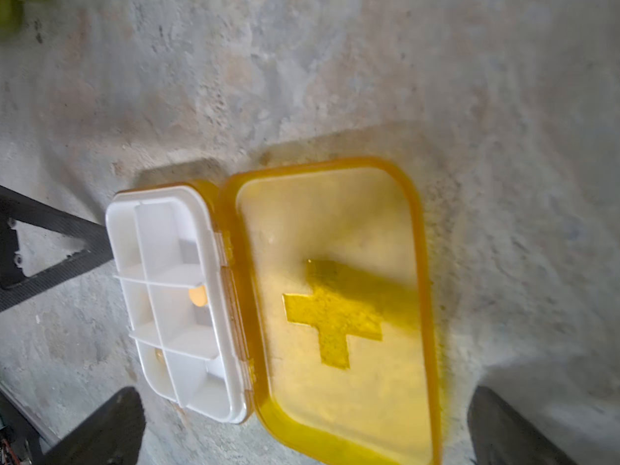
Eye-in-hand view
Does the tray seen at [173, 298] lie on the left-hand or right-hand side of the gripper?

left

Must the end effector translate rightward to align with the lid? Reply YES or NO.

YES

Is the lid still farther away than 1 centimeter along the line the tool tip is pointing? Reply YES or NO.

YES

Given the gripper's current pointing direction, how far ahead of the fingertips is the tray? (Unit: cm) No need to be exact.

Roughly 6 centimeters ahead of the tips.

